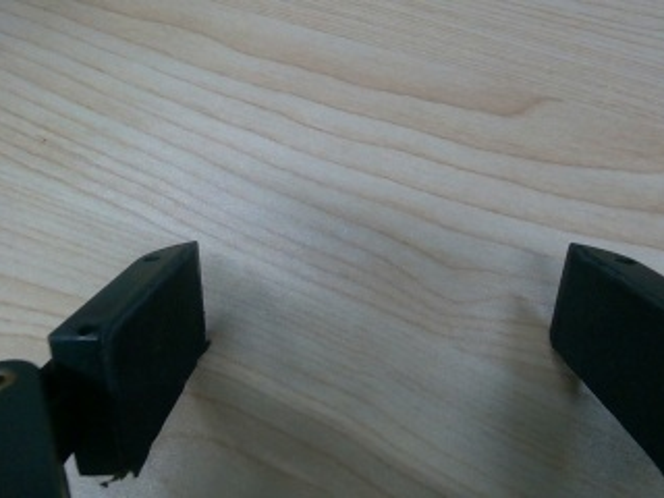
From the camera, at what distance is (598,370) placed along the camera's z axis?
0.08 meters

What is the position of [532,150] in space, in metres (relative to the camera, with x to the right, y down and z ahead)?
(0.056, -0.028, 0.126)

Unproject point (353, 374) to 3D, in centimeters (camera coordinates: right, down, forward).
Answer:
(0.5, 2.7, 9.8)

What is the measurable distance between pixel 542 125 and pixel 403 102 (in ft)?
0.13

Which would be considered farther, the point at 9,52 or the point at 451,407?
the point at 9,52

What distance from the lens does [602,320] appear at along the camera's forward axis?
3.00 inches

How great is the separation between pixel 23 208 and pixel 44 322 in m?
0.04

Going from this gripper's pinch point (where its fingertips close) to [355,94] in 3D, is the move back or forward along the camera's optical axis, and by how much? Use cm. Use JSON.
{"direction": "forward", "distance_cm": 2.4}

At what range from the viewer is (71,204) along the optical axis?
11.9cm

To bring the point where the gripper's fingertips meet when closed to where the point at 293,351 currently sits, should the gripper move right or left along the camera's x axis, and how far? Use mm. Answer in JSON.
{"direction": "left", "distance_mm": 18}

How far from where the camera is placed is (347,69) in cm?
14.2

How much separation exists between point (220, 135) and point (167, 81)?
2.9 centimetres

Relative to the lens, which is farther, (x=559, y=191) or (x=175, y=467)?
(x=559, y=191)

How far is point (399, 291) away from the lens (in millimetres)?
107

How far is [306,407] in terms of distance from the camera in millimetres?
95

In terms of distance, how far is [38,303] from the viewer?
106 millimetres

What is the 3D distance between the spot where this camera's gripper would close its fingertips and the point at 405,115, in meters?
0.05

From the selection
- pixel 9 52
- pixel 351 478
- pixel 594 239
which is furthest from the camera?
pixel 9 52

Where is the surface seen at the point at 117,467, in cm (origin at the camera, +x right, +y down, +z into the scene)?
(-3.0, 3.1, 6.3)

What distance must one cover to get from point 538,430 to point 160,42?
0.512 feet

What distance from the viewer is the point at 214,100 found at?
0.14 m

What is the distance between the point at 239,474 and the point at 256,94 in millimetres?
104

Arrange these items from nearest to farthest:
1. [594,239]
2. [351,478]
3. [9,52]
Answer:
[351,478] < [594,239] < [9,52]

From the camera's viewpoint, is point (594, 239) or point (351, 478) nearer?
point (351, 478)

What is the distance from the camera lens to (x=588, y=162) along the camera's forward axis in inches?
4.86

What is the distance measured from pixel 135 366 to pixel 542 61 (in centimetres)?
14.5

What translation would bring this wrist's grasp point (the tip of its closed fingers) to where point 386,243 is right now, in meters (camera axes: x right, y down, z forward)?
(0.005, -0.008, 0.000)
